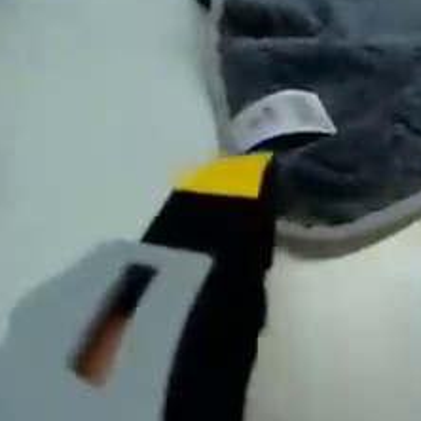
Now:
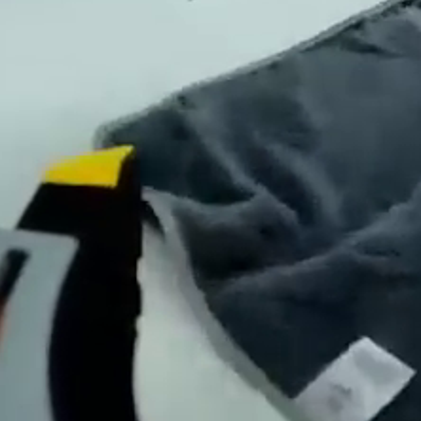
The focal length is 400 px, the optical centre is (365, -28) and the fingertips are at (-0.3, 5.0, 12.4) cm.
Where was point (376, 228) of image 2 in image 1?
[376, 39]
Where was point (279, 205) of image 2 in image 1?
[307, 9]
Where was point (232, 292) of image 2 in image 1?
[239, 38]
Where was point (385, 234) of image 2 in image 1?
[380, 42]
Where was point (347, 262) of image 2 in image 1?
[339, 47]
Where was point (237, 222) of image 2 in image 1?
[267, 5]
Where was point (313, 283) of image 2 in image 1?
[302, 49]
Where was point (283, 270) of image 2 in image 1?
[286, 39]
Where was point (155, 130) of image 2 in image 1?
out of view
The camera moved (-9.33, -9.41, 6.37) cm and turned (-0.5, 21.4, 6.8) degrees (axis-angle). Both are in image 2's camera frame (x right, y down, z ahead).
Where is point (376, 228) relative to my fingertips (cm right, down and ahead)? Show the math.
Same point in image 1: (376, 39)
Lens distortion: too large to triangulate
Depth by eye ≈ 18.6 cm
Right of the camera ≈ 0.6 cm
Down from the camera ≈ 14.1 cm
From the fingertips = (right, down, depth) - fingertips = (0.6, 14.1, 18.6) - (-0.3, 5.0, 12.4) = (0.9, 9.1, 6.2) cm
Between the fingers? no
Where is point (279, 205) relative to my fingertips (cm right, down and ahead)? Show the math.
Same point in image 1: (307, 9)
Lens distortion: too large to triangulate
Depth by eye ≈ 19.1 cm
Right of the camera ≈ -4.8 cm
Down from the camera ≈ 13.0 cm
From the fingertips = (right, down, depth) - fingertips = (-4.8, 13.0, 19.1) - (-0.3, 5.0, 12.4) = (-4.5, 8.0, 6.7) cm
Between the fingers? no
